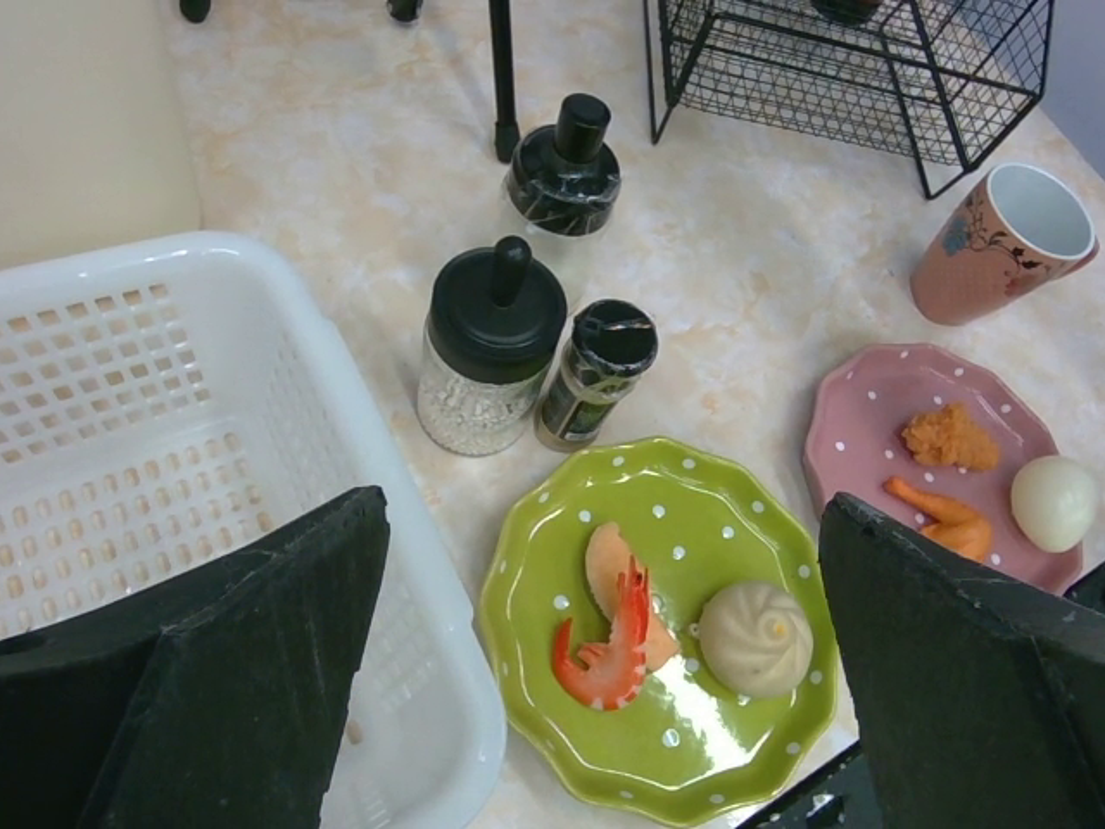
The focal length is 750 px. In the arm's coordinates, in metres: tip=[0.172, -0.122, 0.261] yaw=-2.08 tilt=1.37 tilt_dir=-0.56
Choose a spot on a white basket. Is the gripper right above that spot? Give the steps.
White basket: at (113, 406)
Going straight down, the gripper lands at: (474, 691)
Error right in the picture ≈ -0.182 m
Error up in the picture ≈ 0.114 m
Picture right, in the arm's axes = (cos(yaw), sin(yaw)) = (cos(-2.08), sin(-2.08)) = (-0.487, -0.873)
Picture up, in the arm's axes = (-sin(yaw), cos(yaw)) = (0.873, -0.487)
Move = error right × picture right + error up × picture up = -0.182 × (-0.487, -0.873) + 0.114 × (0.873, -0.487) = (0.188, 0.103) m
Target = tip + move = (0.172, -0.122) + (0.188, 0.103) = (0.360, -0.019) m
Distance to move = √(0.188² + 0.103²) = 0.214 m
Lined up (within 0.02 m)? 0.214 ≥ 0.02, so no
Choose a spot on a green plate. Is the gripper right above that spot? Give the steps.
Green plate: at (688, 755)
Going straight down, the gripper lands at: (474, 691)
Error right in the picture ≈ 0.107 m
Error up in the picture ≈ -0.026 m
Picture right, in the arm's axes = (cos(yaw), sin(yaw)) = (cos(-2.08), sin(-2.08)) = (-0.487, -0.873)
Picture up, in the arm's axes = (-sin(yaw), cos(yaw)) = (0.873, -0.487)
Move = error right × picture right + error up × picture up = 0.107 × (-0.487, -0.873) + (-0.026) × (0.873, -0.487) = (-0.075, -0.081) m
Target = tip + move = (0.172, -0.122) + (-0.075, -0.081) = (0.097, -0.203) m
Distance to move = √((-0.075)² + (-0.081)²) = 0.110 m
Lined up (within 0.02 m)? 0.110 ≥ 0.02, so no
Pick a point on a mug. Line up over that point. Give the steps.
Mug: at (1007, 228)
Going straight down, the gripper lands at: (474, 691)
Error right in the picture ≈ 0.303 m
Error up in the picture ≈ 0.274 m
Picture right, in the arm's axes = (cos(yaw), sin(yaw)) = (cos(-2.08), sin(-2.08)) = (-0.487, -0.873)
Picture up, in the arm's axes = (-sin(yaw), cos(yaw)) = (0.873, -0.487)
Move = error right × picture right + error up × picture up = 0.303 × (-0.487, -0.873) + 0.274 × (0.873, -0.487) = (0.092, -0.398) m
Target = tip + move = (0.172, -0.122) + (0.092, -0.398) = (0.264, -0.520) m
Distance to move = √(0.092² + (-0.398)²) = 0.408 m
Already lined up (within 0.02 m)? 0.408 ≥ 0.02, so no
